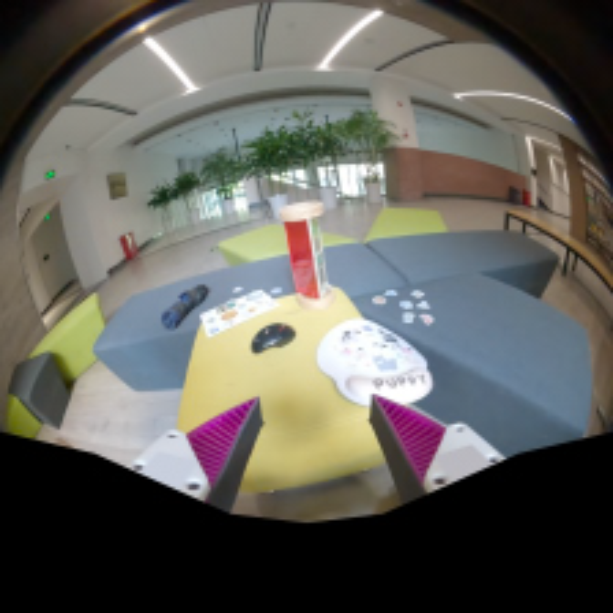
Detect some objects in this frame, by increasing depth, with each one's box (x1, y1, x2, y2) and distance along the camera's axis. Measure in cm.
white mouse pad: [317, 317, 432, 405]; 43.6 cm
red cylindrical container: [279, 203, 334, 309]; 49.8 cm
black computer mouse: [252, 323, 296, 353]; 50.7 cm
blue-gray ottoman: [93, 244, 405, 391]; 72.1 cm
dark blue folded umbrella: [161, 301, 192, 328]; 72.9 cm
dark blue folded umbrella: [178, 285, 208, 309]; 81.9 cm
blue-gray ottoman: [369, 230, 558, 298]; 105.0 cm
green ottoman: [219, 224, 356, 265]; 136.9 cm
green ottoman: [364, 208, 446, 244]; 138.5 cm
green potted plant: [244, 126, 296, 219]; 329.4 cm
green potted plant: [342, 109, 397, 203]; 337.2 cm
red cylindrical container: [120, 233, 137, 260]; 397.8 cm
green potted plant: [148, 183, 175, 233]; 497.0 cm
green potted plant: [172, 172, 203, 222]; 506.8 cm
green potted plant: [200, 148, 246, 213]; 508.9 cm

